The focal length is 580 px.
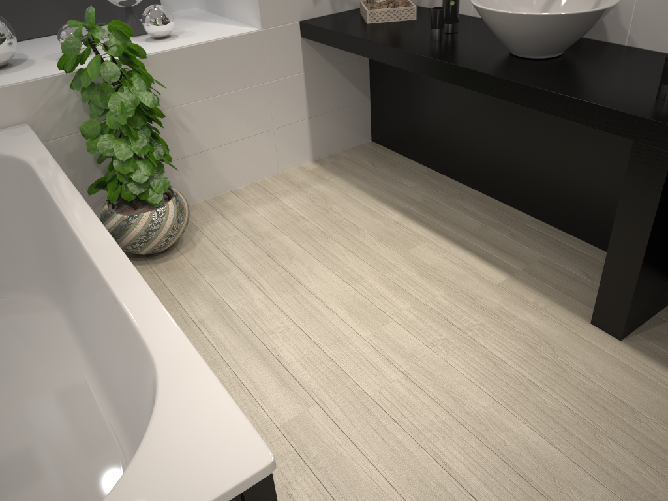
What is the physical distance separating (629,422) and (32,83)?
267cm

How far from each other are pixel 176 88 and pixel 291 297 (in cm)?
125

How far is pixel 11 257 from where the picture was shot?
8.17ft

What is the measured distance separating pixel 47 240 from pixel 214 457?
5.36ft

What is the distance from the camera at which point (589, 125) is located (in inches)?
76.0

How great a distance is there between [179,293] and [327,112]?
1.54m

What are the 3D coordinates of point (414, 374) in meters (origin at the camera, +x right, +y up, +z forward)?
(0.29, -0.51, 2.07)

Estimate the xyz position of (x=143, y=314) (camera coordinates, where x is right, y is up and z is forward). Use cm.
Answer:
(-45, -20, 138)

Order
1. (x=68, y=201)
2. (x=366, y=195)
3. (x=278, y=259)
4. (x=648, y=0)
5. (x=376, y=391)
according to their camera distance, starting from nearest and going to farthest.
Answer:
(x=68, y=201)
(x=376, y=391)
(x=648, y=0)
(x=278, y=259)
(x=366, y=195)

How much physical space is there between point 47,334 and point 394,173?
2.01 meters

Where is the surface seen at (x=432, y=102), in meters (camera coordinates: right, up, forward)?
(0.55, 0.71, 3.21)

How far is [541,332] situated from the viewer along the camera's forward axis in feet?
7.25

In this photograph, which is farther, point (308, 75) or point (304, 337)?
point (308, 75)

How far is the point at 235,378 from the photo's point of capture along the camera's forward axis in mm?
2107

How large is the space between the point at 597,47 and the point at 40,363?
100 inches

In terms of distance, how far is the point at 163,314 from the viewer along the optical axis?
4.51 ft

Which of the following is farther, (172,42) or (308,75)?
(308,75)

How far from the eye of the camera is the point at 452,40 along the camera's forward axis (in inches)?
104

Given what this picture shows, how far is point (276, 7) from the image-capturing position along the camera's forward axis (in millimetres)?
3045

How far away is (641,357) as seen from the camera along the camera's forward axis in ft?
6.79

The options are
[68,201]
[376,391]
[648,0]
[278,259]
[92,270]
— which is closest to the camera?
[92,270]

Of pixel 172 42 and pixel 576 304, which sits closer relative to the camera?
pixel 576 304

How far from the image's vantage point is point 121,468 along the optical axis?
5.76 ft
